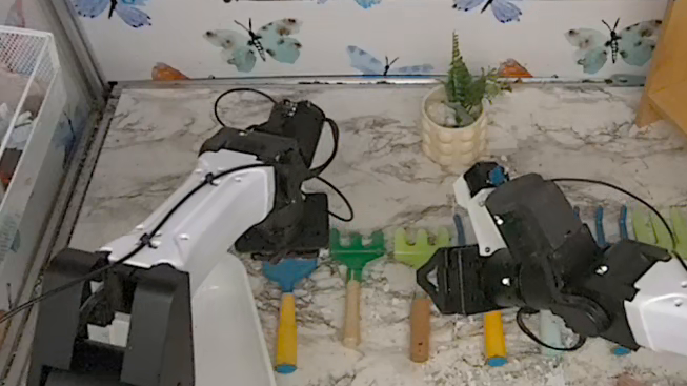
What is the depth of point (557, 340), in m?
0.946
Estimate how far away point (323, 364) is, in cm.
94.6
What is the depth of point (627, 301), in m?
0.611
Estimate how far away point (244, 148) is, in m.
0.698
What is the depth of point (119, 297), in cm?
54.4
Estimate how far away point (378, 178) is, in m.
1.126
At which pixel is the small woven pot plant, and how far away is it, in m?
(453, 117), 1.127 m
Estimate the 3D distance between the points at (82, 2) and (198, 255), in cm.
72.3
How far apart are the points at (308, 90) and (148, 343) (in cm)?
76.9
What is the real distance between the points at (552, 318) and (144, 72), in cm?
74.6
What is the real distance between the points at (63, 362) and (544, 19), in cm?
86.8
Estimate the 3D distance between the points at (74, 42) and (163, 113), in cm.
16.1
